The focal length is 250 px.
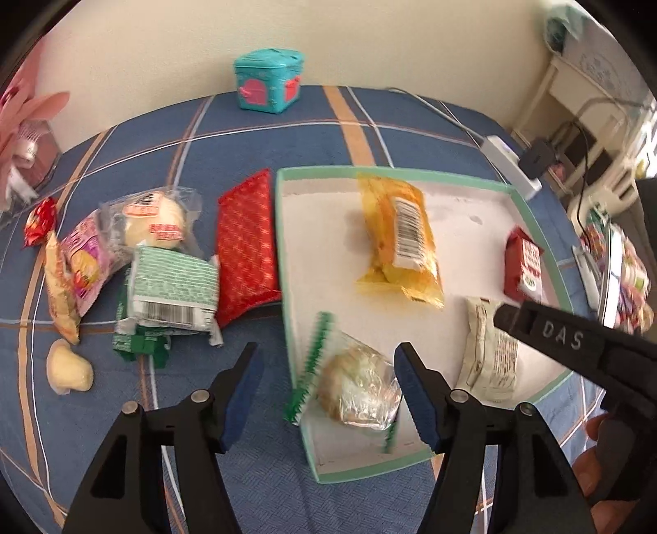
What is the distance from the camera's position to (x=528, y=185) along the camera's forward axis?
269 mm

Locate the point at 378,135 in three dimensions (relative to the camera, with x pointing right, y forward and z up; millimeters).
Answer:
(64, 274, 184)

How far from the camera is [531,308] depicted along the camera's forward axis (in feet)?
0.269

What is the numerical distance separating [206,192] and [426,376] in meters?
0.234

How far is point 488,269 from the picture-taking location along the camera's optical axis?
0.214 meters

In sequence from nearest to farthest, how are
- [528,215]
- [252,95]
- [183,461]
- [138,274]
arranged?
[183,461]
[138,274]
[528,215]
[252,95]

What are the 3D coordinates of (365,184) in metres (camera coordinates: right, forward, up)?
(0.031, 0.192, 0.079)

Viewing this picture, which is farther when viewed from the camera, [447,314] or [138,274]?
[447,314]

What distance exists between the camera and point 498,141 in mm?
297

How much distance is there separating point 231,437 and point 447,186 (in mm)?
280

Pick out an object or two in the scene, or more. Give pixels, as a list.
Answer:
- clear-wrapped biscuit (361, 388)

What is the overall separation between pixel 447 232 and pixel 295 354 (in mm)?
183

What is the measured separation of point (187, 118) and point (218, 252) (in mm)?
265

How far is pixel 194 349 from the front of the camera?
158mm

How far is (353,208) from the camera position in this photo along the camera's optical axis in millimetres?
221

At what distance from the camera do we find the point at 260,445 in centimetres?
13.8

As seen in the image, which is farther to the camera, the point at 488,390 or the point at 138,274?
the point at 488,390

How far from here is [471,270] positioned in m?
0.210
